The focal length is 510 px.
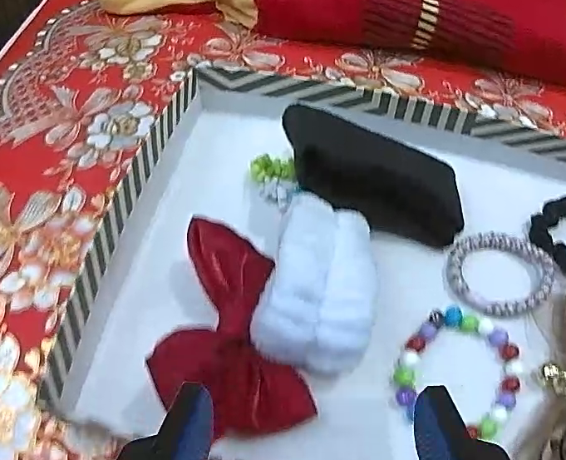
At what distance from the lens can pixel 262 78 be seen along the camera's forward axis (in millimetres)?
314

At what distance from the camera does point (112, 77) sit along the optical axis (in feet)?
1.21

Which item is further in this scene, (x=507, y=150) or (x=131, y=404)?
(x=507, y=150)

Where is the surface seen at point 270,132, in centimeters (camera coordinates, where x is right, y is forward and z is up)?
(-0.8, 32.6, 6.3)

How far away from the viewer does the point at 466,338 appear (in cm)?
24.4

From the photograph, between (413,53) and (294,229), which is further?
(413,53)

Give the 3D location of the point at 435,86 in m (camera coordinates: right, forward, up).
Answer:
(0.115, 0.371, 0.111)

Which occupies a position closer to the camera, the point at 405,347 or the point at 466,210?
the point at 405,347

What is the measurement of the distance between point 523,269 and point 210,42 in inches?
11.43

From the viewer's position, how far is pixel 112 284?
0.25m

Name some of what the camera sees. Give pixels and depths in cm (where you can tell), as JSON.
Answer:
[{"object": "beaded bracelet", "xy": [455, 369]}, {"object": "bow", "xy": [227, 348], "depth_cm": 21.3}, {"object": "tray", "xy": [119, 265], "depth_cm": 25.4}]

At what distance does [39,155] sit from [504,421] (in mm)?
322

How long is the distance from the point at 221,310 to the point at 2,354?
0.401 feet

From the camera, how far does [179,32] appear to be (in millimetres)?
404

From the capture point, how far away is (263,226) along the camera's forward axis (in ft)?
0.93

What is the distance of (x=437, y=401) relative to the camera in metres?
0.10

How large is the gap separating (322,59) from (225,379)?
27.0cm

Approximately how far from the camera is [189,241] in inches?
9.43
